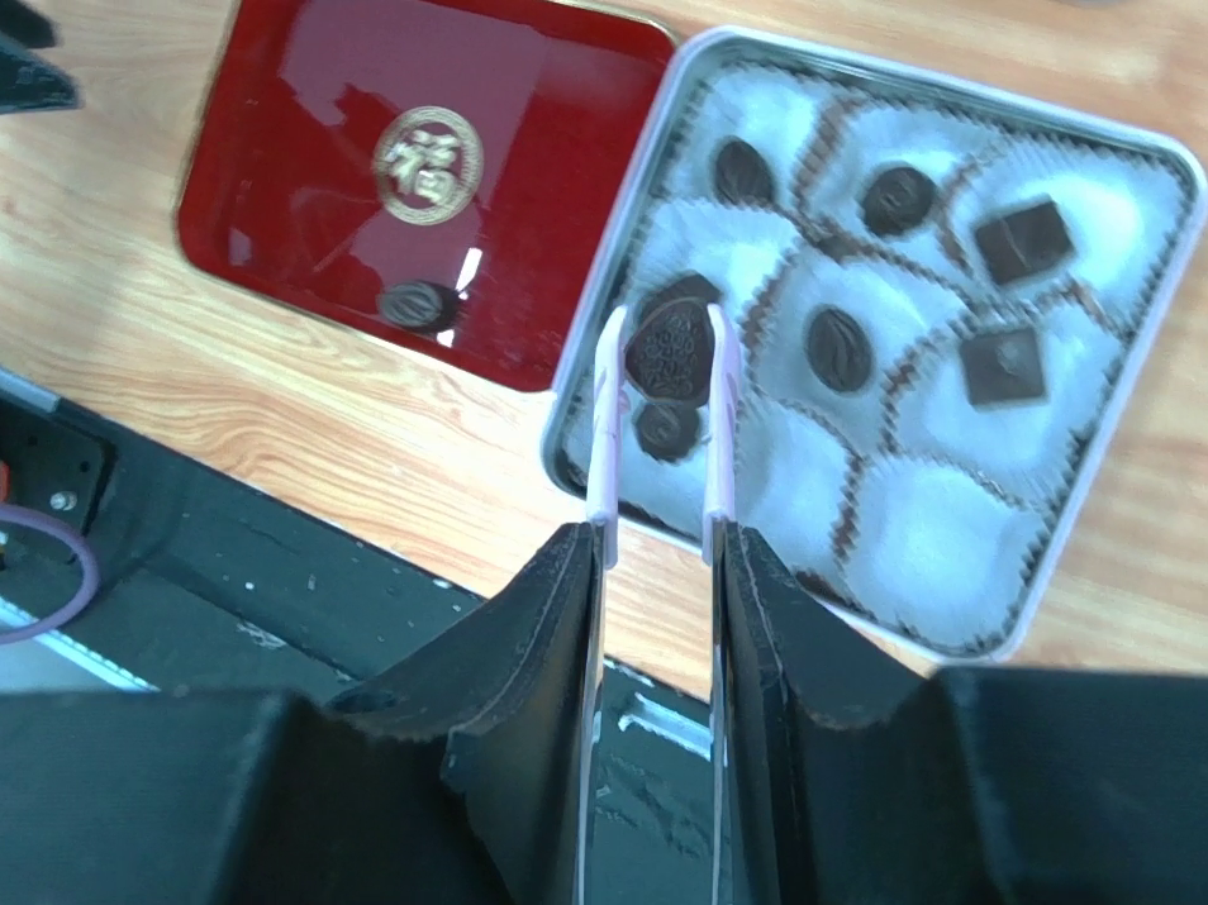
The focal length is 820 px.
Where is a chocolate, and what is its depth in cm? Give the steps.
Location: (1021, 238)
Edge pixels: (982, 258), (1067, 227)
Size in the image = √((1067 - 982)² + (258 - 227)²) = 90 px
True size ≈ 3.1 cm
Distance = focal length × true size / size in the image = 820 × 3.1 / 90 = 28.2 cm
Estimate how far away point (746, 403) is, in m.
0.32
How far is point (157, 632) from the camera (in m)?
0.42
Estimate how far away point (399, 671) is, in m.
0.08
